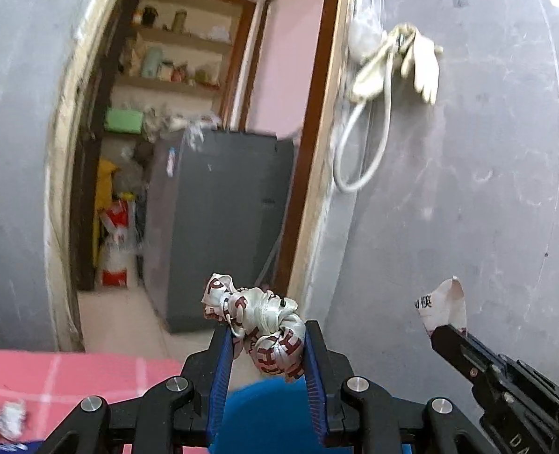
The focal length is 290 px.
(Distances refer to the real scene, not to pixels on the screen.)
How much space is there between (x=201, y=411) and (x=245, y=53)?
2.118 m

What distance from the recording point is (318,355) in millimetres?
94

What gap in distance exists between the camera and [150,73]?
1551 mm

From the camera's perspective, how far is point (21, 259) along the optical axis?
1.472 feet

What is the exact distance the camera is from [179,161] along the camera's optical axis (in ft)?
3.141

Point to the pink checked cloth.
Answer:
(28,376)

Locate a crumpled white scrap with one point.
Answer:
[5, 415]

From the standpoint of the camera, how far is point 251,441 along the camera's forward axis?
37.1 centimetres

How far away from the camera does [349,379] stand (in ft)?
0.259

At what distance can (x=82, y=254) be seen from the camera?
120.5cm

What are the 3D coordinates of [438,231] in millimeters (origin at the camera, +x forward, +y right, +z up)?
(639, 395, -2)

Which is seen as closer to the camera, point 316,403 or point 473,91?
point 316,403

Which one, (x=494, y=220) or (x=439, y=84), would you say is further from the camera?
(x=439, y=84)

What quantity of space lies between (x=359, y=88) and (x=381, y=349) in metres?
0.722

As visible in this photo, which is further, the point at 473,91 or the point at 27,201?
the point at 473,91

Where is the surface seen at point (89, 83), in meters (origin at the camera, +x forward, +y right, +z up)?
(0.510, -0.441, 0.357)

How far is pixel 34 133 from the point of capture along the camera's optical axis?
1.367ft

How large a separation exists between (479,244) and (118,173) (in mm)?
1612

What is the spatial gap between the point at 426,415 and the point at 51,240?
701 mm
